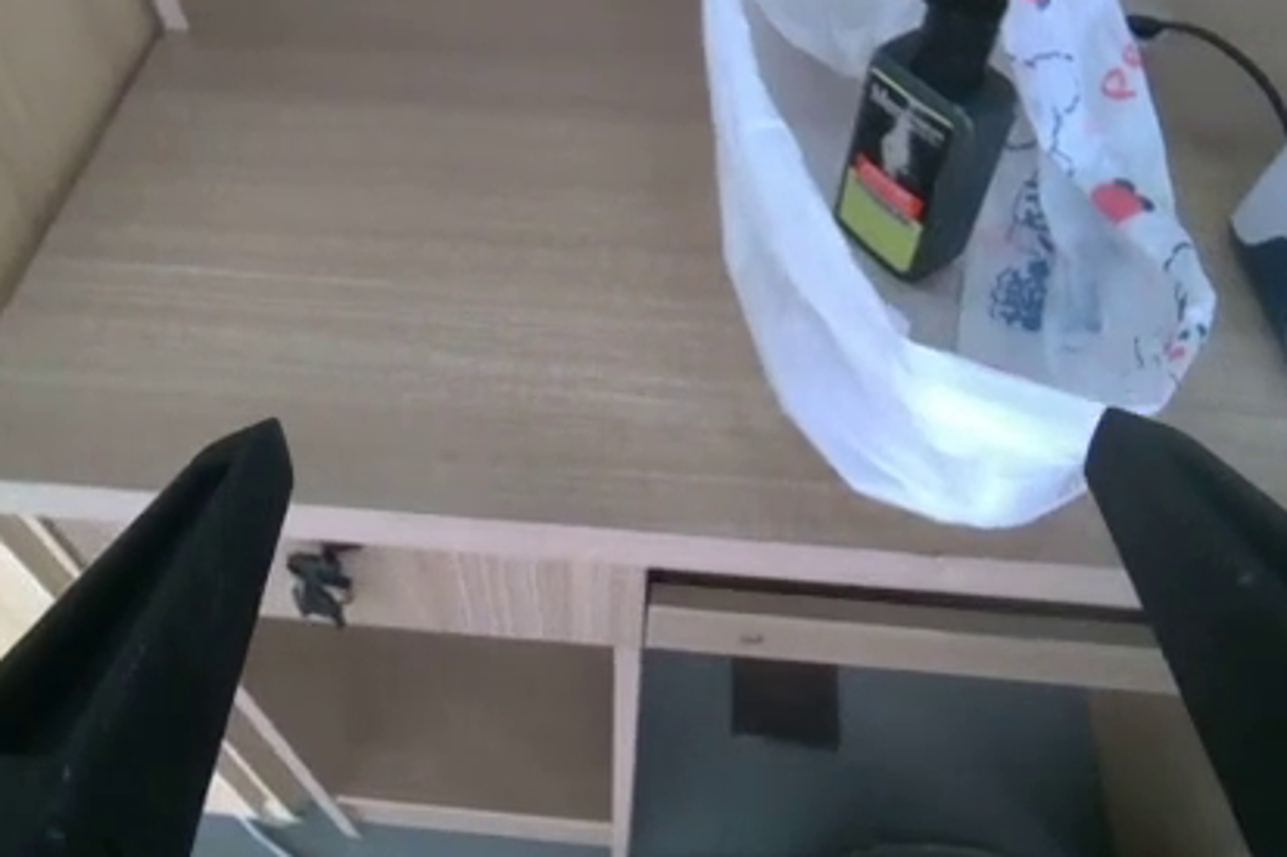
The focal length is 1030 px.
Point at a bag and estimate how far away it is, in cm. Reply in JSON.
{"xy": [961, 384], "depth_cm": 34.4}
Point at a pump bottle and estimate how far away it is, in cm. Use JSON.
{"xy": [927, 132], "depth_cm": 43.3}
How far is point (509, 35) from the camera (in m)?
0.609
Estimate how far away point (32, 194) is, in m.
0.520
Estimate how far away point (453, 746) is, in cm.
97.4
